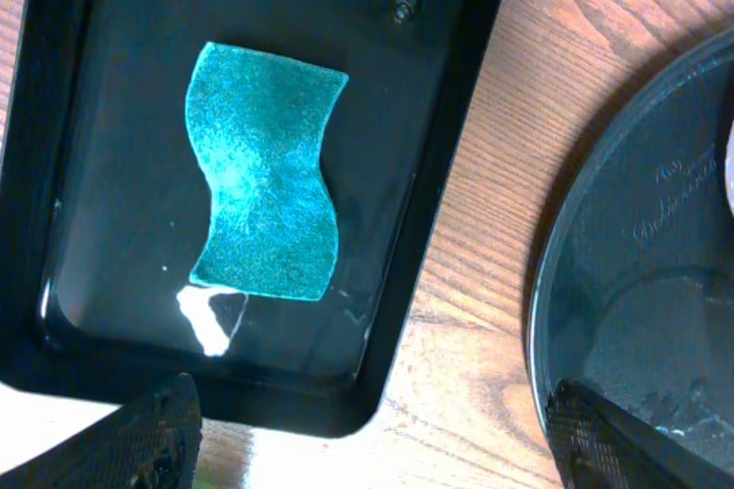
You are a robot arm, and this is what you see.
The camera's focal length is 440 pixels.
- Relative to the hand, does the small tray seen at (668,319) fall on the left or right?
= right
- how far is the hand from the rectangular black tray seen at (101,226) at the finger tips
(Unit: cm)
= 19.4
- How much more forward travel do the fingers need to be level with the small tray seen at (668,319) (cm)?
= 17.2
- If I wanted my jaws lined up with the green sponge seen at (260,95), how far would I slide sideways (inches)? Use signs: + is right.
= -2.1
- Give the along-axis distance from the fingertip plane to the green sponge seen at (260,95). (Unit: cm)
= 14.2
